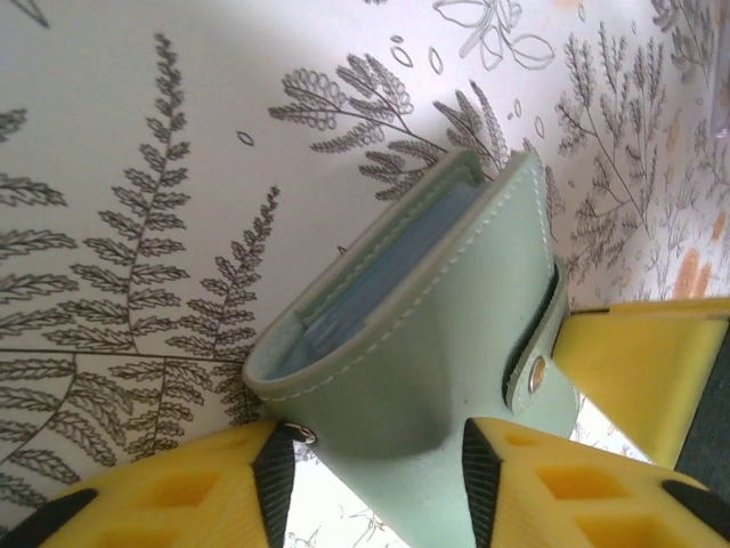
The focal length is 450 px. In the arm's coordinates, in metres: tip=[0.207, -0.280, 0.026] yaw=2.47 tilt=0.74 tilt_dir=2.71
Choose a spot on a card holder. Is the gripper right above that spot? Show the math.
Card holder: at (422, 333)
Where the gripper would land: (377, 437)
Gap right in the image ≈ 0.006 m
Gap up in the image ≈ 0.023 m
Image right, in the arm's axes = (cos(yaw), sin(yaw)) = (cos(2.47), sin(2.47)) = (-0.783, 0.622)
Image up, in the arm's axes = (-sin(yaw), cos(yaw)) = (-0.622, -0.783)
Move = gap right · image right + gap up · image up = 0.006 · (-0.783, 0.622) + 0.023 · (-0.622, -0.783) = (-0.019, -0.014) m
New position = tip + move = (0.207, -0.280) + (-0.019, -0.014) = (0.188, -0.294) m
Distance to move = √((-0.019)² + (-0.014)²) = 0.024 m
Lined up (within 0.02 m)? 0.024 ≥ 0.02, so no
